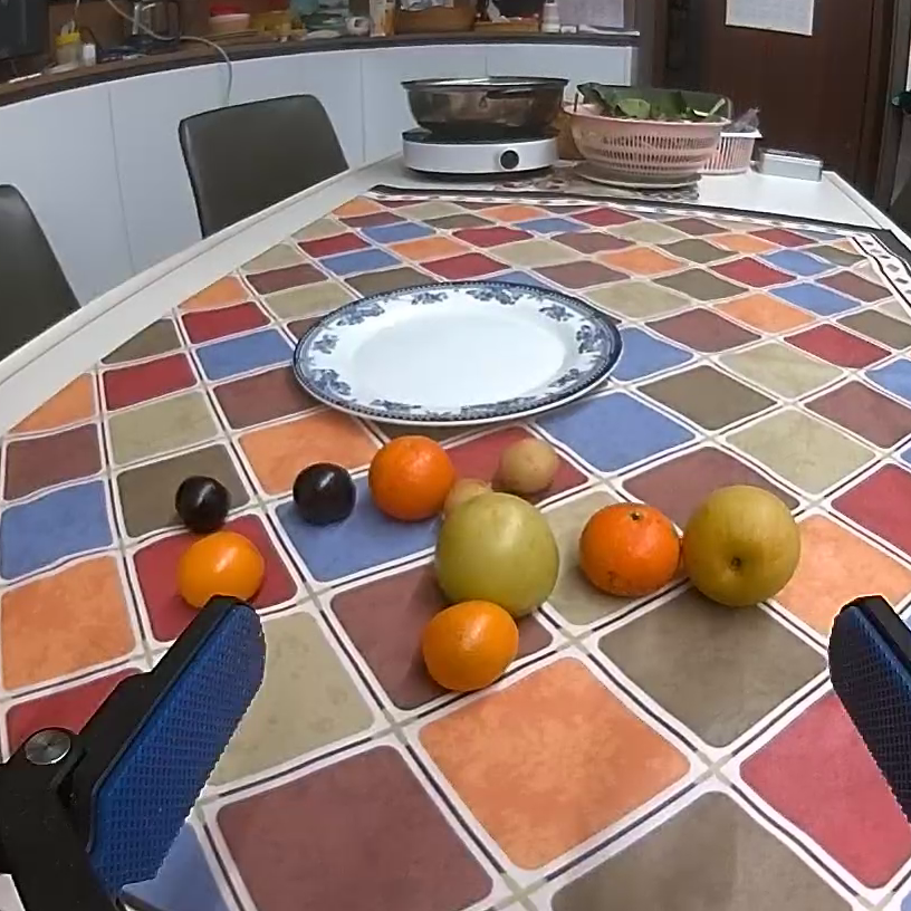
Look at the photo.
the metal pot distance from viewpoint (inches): 36.7
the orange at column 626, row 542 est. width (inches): 1.6
